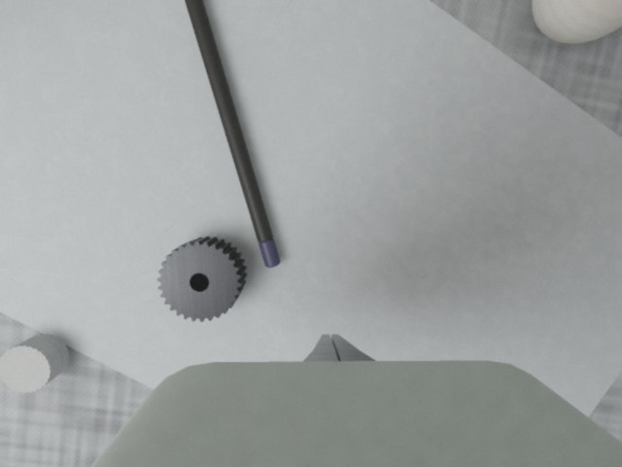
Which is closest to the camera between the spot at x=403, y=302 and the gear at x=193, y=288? The gear at x=193, y=288
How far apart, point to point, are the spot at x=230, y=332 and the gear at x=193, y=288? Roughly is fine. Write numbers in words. Three centimetres
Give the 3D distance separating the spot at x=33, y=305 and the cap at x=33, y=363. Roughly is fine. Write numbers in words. Three centimetres
